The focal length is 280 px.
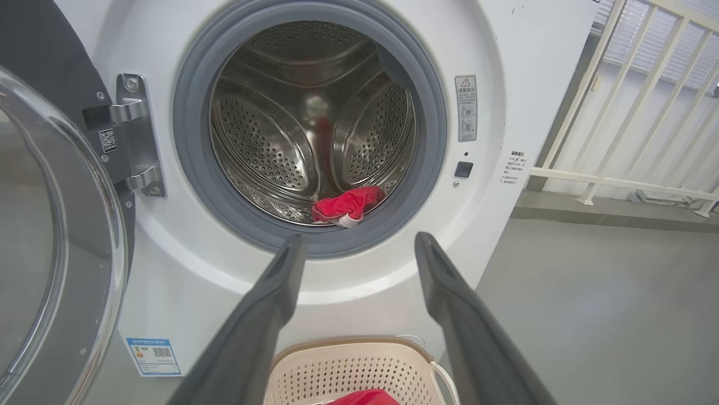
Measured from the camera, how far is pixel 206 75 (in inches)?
11.34

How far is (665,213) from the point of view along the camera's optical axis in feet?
5.37

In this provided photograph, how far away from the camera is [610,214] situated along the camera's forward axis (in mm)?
1506

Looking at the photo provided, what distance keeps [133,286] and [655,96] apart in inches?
87.78

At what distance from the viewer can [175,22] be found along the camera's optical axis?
262 millimetres

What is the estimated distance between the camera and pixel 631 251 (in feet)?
4.27

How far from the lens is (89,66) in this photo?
8.76 inches

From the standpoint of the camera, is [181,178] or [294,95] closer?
[181,178]

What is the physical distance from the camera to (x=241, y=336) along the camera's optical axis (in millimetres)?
65

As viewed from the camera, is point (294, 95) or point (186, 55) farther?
point (294, 95)

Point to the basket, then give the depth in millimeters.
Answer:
(347, 342), 501 millimeters

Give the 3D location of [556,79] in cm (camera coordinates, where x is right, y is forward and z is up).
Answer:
(24.2, 33.1, 17.3)

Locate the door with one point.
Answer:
[55, 224]

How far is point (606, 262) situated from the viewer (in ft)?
3.88

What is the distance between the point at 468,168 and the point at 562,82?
0.15m

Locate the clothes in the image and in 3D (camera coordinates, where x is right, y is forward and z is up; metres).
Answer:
(347,204), at (-0.023, 0.460, 0.022)

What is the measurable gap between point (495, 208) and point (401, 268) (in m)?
0.18

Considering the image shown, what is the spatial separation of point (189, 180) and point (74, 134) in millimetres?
200

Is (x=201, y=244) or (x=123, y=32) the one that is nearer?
(x=123, y=32)

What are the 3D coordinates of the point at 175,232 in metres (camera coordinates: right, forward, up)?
(-0.259, 0.374, -0.020)
